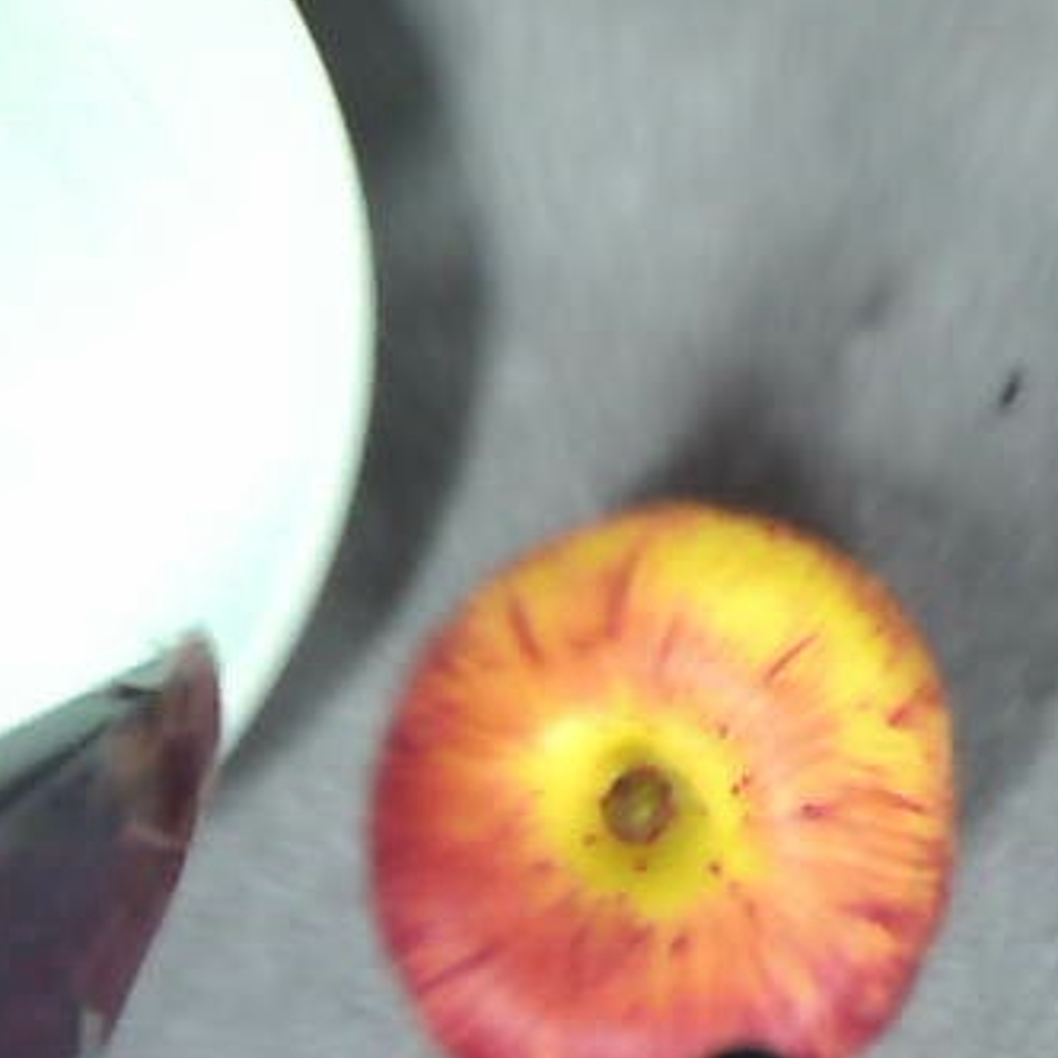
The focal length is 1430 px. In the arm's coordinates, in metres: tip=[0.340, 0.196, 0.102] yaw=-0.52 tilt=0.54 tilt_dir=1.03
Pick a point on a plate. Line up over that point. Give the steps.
Plate: pixel (30, 304)
Where the gripper would land: (717, 676)
Offset right in the picture ~ -0.104 m
Offset up in the picture ~ 0.053 m
Picture right, in the arm's axes = (cos(yaw), sin(yaw)) = (cos(-0.52), sin(-0.52)) = (0.868, -0.497)
Picture up, in the arm's axes = (-sin(yaw), cos(yaw)) = (0.497, 0.868)
Move = offset right * picture right + offset up * picture up = -0.104 * (0.868, -0.497) + 0.053 * (0.497, 0.868) = (-0.064, 0.098) m
Goal = tip + move = (0.340, 0.196) + (-0.064, 0.098) = (0.276, 0.294) m
Distance to move = sqrt((-0.064)**2 + 0.098**2) = 0.117 m
Lined up before moving (within 0.02 m)? 0.117 >= 0.02, so no
